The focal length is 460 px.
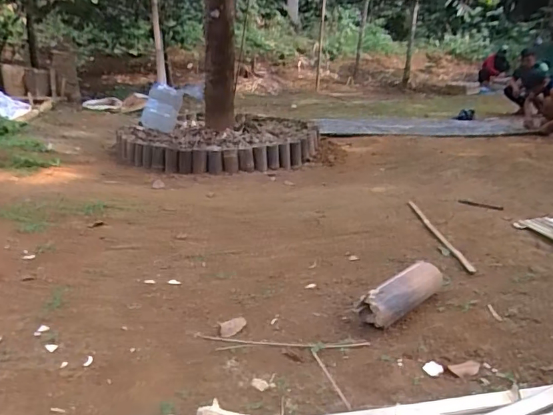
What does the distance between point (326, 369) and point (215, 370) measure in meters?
0.27

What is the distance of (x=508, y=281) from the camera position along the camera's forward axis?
59.42 inches

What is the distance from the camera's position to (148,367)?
1.10 metres

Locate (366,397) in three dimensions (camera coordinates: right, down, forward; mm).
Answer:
(200, 426, 1038)

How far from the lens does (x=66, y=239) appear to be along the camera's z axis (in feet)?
5.90

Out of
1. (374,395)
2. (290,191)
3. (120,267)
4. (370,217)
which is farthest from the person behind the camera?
(290,191)

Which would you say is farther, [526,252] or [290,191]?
[290,191]

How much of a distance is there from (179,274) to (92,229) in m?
0.52

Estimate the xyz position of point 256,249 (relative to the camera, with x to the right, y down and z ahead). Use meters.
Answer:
(-0.079, 0.161, 1.796)

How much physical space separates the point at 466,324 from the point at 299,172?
170.5cm

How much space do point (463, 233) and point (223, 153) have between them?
1479 millimetres

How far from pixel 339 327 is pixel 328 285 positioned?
0.22 m

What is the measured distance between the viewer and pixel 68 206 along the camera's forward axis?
7.056 ft

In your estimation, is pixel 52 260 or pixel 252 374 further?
pixel 52 260

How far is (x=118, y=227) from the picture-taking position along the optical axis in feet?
6.25

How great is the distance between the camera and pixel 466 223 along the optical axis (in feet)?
6.85

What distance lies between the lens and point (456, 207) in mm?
2291

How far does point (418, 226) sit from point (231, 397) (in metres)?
1.28

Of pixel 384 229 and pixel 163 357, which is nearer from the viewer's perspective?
pixel 163 357

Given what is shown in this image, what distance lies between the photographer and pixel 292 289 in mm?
1475

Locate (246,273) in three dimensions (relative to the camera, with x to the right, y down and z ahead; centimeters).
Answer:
(-10.4, 22.7, 158.7)

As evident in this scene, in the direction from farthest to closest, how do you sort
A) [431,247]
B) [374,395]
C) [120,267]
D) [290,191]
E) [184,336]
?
[290,191] → [431,247] → [120,267] → [184,336] → [374,395]

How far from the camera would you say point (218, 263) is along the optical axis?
168.4 centimetres
